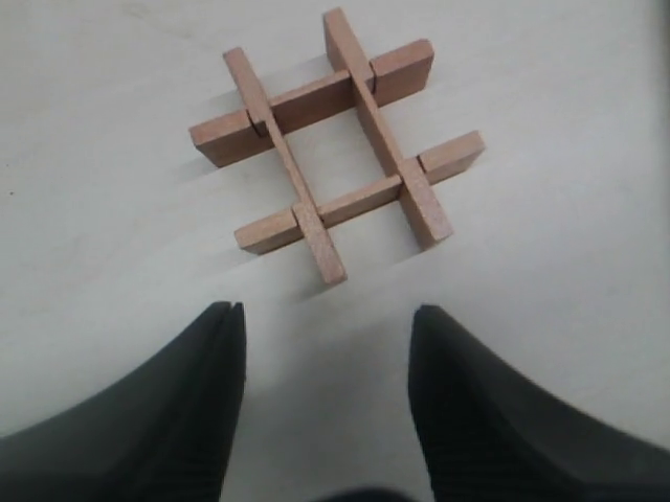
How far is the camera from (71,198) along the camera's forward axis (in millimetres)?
179

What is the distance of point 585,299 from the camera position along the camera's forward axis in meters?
0.160

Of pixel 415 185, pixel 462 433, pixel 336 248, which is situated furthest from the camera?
pixel 336 248

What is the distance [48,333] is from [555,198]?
0.171 m

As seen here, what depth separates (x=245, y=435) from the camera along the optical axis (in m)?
0.163

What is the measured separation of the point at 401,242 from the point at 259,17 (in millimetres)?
94

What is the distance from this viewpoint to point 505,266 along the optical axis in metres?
0.164

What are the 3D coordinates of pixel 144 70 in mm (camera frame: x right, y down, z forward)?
(-66, -56, 183)

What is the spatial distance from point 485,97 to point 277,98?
0.229 ft

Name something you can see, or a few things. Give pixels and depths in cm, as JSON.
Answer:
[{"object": "wooden lattice puzzle", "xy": [336, 145], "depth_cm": 17.4}]

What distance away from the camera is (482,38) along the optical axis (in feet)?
0.573

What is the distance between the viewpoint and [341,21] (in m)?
0.153

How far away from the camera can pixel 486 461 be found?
0.071m

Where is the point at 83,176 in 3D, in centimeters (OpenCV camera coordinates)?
(-8.6, -1.8, 17.9)

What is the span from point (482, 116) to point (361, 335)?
82 mm

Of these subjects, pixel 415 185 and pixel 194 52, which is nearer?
pixel 415 185

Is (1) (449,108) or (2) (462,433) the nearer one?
(2) (462,433)

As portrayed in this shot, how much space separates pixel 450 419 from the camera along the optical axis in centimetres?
8.9
